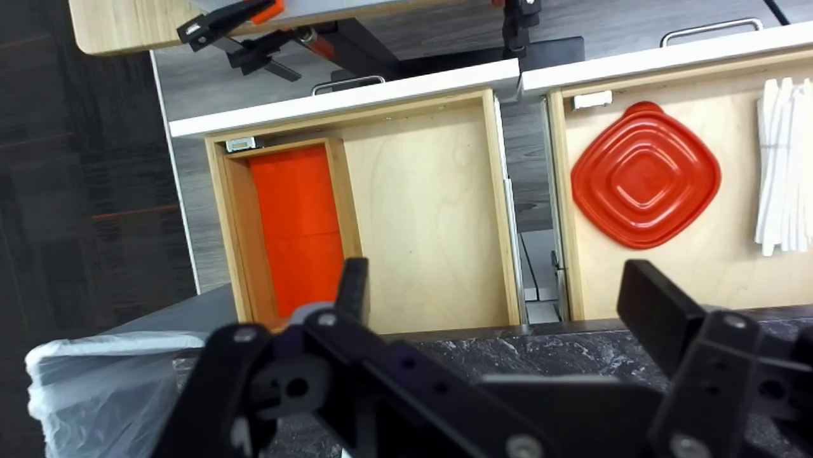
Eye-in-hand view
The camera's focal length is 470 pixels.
If the picture were rotated 90 degrees clockwise, would the pale plastic liner appear above or below the red plastic lid?
[1] below
[2] above
[2] above
Nudging the bin near (105, 401) so it sits further from the image's vertical centre line means moving it which way, right or left?
[1] left
[2] right
[1] left
Relative to the red plastic lid, is steering to the left a move toward or away from it?
[1] away from
[2] toward
[1] away from
If a loop walks image rows from top to bottom, which of the red plastic lid or the pale plastic liner does it hit last?
[1] the red plastic lid
[2] the pale plastic liner
[2] the pale plastic liner
